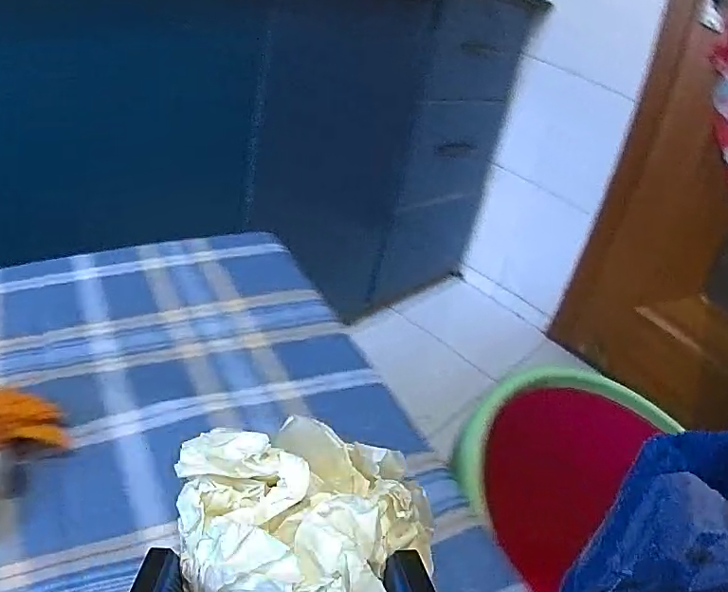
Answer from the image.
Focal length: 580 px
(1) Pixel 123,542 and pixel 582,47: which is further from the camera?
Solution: Of the two, pixel 123,542 and pixel 582,47, the farther is pixel 582,47.
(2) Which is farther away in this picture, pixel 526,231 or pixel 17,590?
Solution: Depth comparison of pixel 526,231 and pixel 17,590: the farther is pixel 526,231.
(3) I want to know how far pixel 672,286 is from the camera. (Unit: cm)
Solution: The distance from the camera to pixel 672,286 is 120.1 centimeters.
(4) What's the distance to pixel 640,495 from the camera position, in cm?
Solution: The range from the camera to pixel 640,495 is 16.1 centimeters.
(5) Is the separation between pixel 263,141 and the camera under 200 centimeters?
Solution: Yes
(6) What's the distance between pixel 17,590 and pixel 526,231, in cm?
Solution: The Euclidean distance from pixel 17,590 to pixel 526,231 measures 140.3 centimeters.
